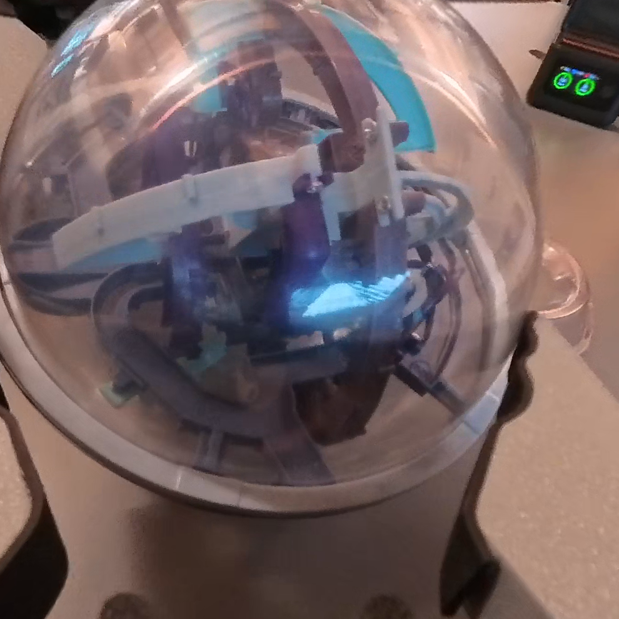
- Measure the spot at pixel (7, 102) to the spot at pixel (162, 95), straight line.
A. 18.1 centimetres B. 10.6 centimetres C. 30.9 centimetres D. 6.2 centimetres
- B
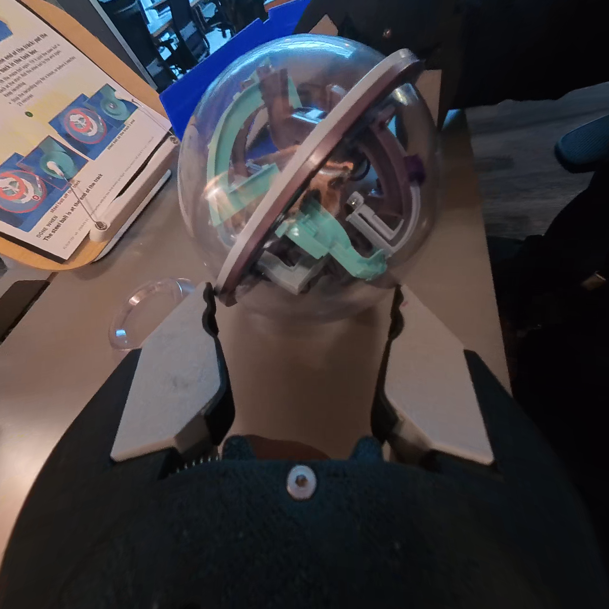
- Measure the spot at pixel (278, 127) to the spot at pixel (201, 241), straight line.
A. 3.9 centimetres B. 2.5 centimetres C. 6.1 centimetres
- C
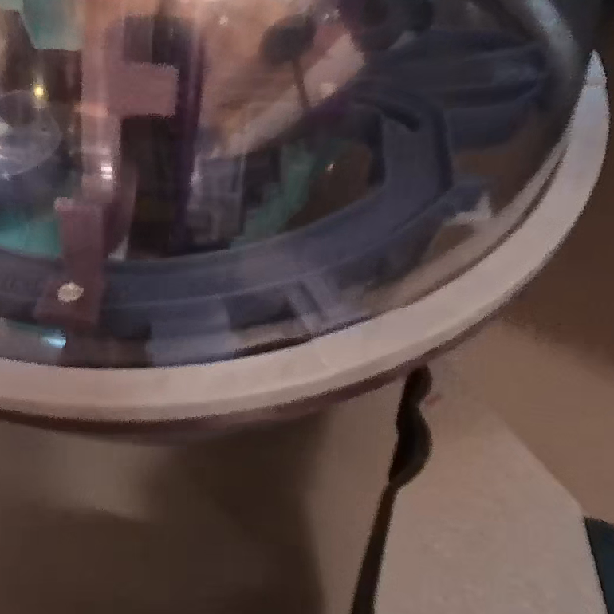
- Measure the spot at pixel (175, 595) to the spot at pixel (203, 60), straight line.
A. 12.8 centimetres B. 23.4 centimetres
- A
